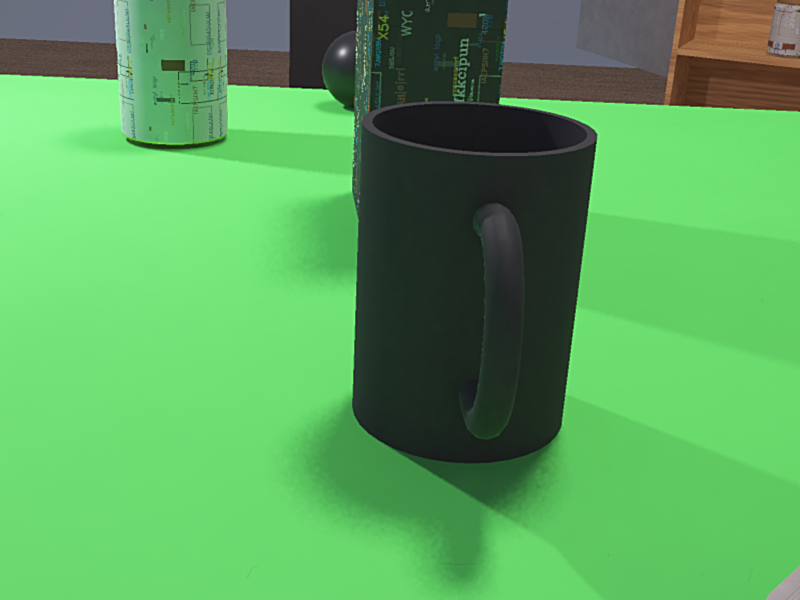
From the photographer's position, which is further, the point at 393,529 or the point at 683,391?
the point at 683,391

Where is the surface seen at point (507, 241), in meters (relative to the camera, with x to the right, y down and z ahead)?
(0.027, -0.014, 0.251)

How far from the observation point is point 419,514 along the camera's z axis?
0.912ft

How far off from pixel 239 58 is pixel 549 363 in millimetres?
4474

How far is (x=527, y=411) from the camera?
30.3 centimetres

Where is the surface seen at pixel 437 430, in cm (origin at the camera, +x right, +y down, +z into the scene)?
(1.1, 3.8, 30.0)

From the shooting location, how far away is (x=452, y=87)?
44.7cm

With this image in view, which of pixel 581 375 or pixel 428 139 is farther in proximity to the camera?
pixel 581 375

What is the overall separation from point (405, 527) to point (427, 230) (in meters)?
0.08

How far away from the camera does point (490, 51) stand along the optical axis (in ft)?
1.45

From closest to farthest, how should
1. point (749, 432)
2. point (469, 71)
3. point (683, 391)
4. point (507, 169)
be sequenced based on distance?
point (507, 169) < point (749, 432) < point (683, 391) < point (469, 71)

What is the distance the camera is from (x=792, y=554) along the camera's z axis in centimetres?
26.9

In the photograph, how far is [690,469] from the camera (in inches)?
12.07

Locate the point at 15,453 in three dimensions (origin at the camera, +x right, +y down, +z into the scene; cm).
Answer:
(-11.2, 4.5, 29.7)

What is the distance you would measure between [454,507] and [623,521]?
4.6 centimetres

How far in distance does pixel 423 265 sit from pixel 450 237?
1.2cm

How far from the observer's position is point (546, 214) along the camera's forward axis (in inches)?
10.98

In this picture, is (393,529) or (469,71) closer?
(393,529)

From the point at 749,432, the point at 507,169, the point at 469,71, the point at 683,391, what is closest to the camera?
the point at 507,169

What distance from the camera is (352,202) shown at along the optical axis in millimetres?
540

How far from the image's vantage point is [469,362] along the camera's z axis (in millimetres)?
291

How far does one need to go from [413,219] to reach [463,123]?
64 mm

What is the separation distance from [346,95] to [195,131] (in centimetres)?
14.9
